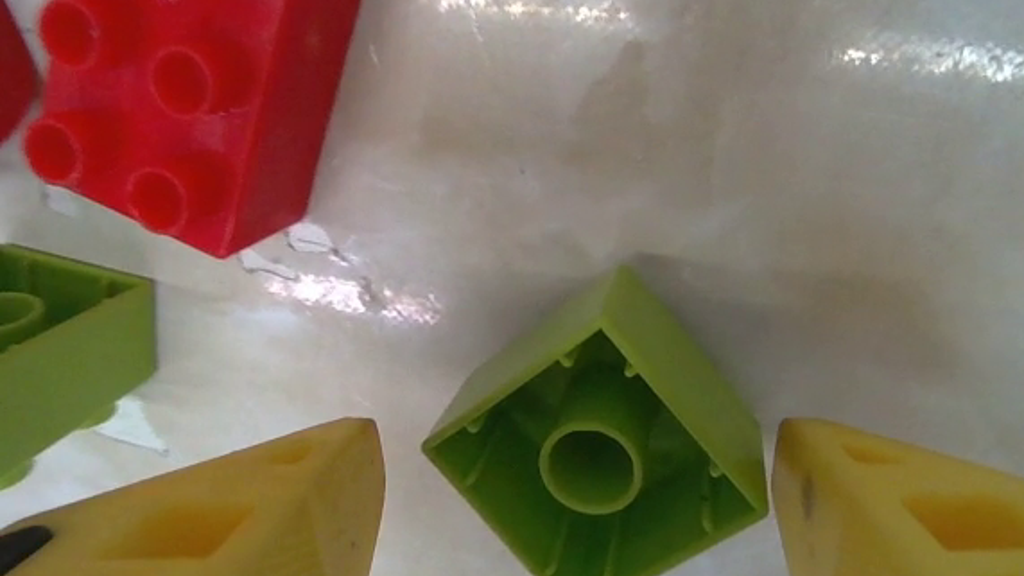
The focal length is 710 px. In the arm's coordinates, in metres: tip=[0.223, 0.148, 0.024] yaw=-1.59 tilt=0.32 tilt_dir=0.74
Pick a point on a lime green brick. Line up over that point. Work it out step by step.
Lime green brick: pixel (567, 471)
Where the gripper would land: (578, 453)
Offset right in the picture ≈ -0.001 m
Offset up in the picture ≈ -0.001 m
Picture right, in the arm's axes = (cos(yaw), sin(yaw)) = (cos(-1.59), sin(-1.59)) = (-0.019, -1.000)
Picture up, in the arm's axes = (-sin(yaw), cos(yaw)) = (1.000, -0.019)
Move = offset right * picture right + offset up * picture up = -0.001 * (-0.019, -1.000) + (-0.001) * (1.000, -0.019) = (-0.001, 0.001) m
New position = tip + move = (0.223, 0.148) + (-0.001, 0.001) = (0.222, 0.149) m
Distance to move = sqrt((-0.001)^2 + 0.001^2) = 0.001 m
Already lined up (within 0.02 m)? 0.001 < 0.02, so yes
